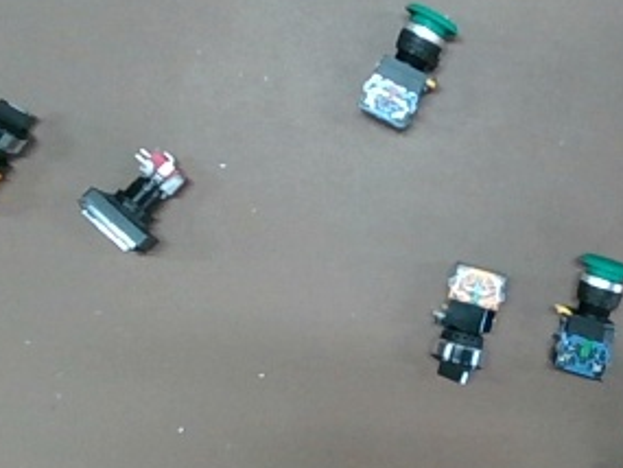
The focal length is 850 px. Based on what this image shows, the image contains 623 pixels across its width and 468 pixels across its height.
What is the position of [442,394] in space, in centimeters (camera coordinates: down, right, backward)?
(11.0, 9.0, -57.5)

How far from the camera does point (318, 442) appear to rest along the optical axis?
586 millimetres

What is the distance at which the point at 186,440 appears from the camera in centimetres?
59.7

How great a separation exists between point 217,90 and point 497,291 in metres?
0.234

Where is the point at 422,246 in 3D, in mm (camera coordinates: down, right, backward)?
(8, 77, -574)

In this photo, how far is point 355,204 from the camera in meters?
0.579

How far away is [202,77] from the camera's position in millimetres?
590

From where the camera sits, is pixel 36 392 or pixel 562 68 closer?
pixel 562 68

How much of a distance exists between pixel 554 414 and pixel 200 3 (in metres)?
0.372

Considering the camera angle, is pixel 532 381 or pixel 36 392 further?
pixel 36 392

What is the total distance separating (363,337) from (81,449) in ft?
0.688

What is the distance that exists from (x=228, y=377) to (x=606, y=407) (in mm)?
260

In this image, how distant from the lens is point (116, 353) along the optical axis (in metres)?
0.601

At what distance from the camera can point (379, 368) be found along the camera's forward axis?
58.0 centimetres

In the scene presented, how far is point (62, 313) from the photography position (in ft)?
1.986

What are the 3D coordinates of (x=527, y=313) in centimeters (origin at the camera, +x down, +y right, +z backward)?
(5.5, 14.8, -56.7)

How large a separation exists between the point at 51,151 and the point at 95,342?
134 mm

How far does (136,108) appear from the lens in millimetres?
595

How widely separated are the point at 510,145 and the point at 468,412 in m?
0.185

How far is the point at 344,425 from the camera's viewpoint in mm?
584
